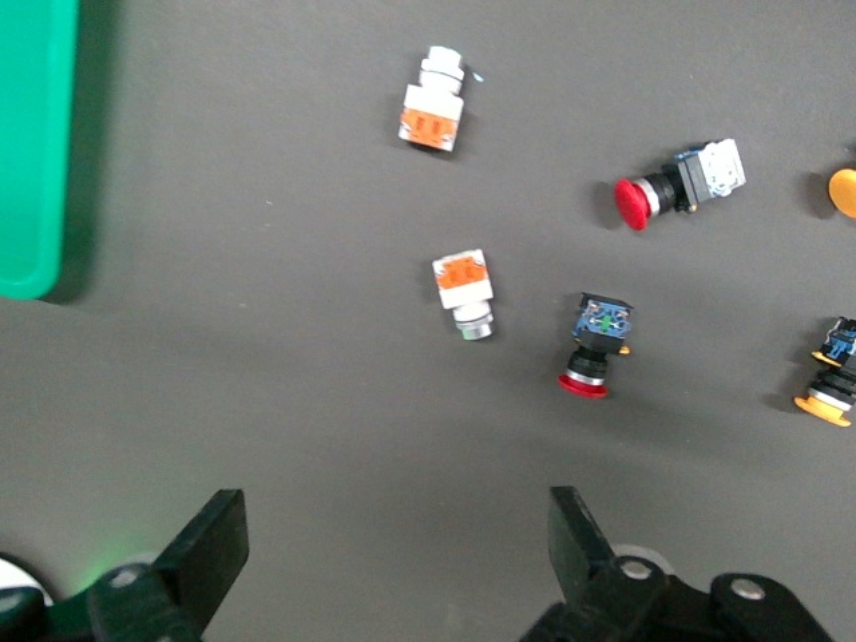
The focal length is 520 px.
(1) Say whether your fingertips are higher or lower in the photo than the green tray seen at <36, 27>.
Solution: Lower.
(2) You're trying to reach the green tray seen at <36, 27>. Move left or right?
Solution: Left.
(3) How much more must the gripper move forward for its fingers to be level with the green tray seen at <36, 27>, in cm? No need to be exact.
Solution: About 22cm.
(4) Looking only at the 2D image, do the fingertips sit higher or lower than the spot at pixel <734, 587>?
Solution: Higher.
